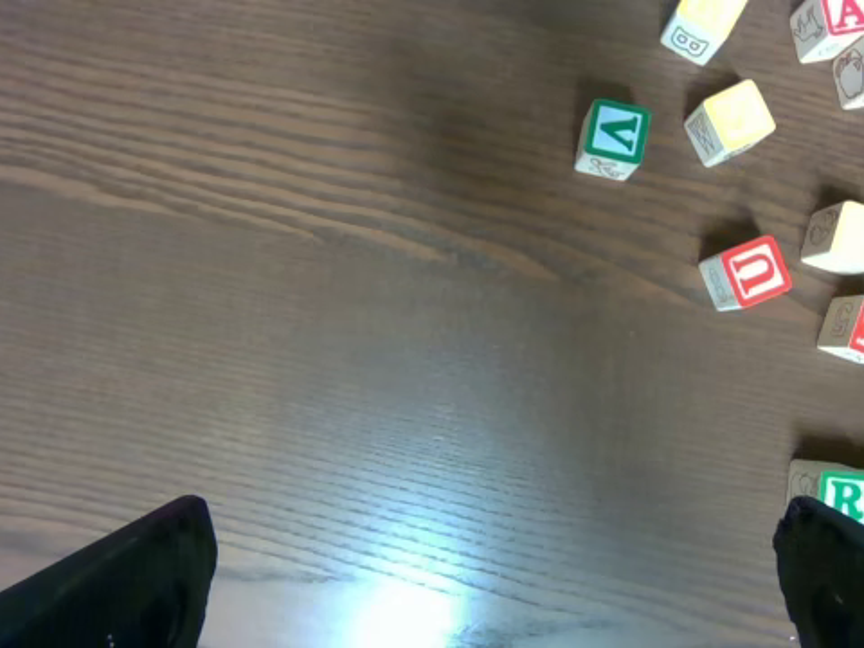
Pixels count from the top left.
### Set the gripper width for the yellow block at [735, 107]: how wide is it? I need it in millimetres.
30 millimetres

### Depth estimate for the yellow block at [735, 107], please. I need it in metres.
0.300 metres

